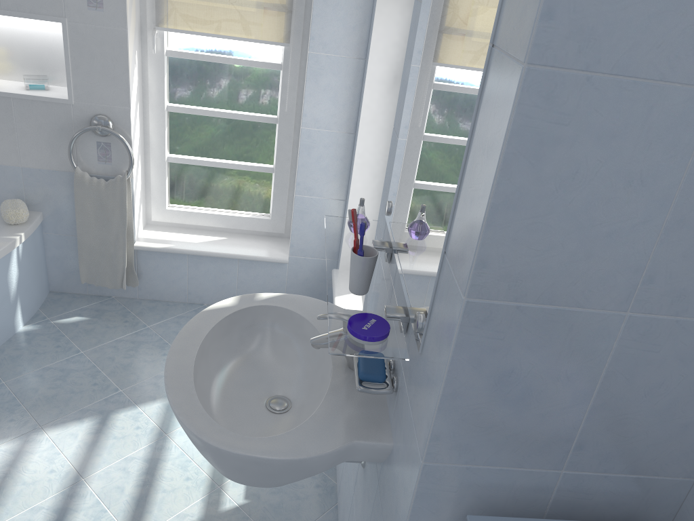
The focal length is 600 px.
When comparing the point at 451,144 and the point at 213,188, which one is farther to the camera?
the point at 213,188

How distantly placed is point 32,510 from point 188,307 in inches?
51.2

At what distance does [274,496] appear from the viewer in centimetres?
215

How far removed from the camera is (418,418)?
1.08 meters

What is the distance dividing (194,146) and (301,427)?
2.02 meters

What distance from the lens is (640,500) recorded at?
3.62 feet

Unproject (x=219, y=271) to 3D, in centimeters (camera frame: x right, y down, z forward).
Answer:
(-65, 6, 308)

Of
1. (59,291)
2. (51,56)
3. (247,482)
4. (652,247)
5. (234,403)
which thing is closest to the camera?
(652,247)

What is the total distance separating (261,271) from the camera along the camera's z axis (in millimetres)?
3092

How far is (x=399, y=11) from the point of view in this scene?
2442mm

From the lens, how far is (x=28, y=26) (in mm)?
2674

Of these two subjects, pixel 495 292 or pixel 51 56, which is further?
pixel 51 56

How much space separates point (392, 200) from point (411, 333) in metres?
0.47

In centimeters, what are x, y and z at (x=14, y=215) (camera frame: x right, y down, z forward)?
(-149, -20, 270)

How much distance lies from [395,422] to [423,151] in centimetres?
57

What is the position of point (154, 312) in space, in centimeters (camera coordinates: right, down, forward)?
(-98, 26, 305)

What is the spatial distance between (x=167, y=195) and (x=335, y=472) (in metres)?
1.65

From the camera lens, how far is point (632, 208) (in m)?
0.82

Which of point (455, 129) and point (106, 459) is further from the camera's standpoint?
point (106, 459)

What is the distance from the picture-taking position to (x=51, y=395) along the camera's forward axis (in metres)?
2.44

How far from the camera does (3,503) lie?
1.99m

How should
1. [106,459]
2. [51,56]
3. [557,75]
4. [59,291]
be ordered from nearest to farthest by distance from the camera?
[557,75]
[106,459]
[51,56]
[59,291]

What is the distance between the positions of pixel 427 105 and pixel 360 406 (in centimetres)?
68
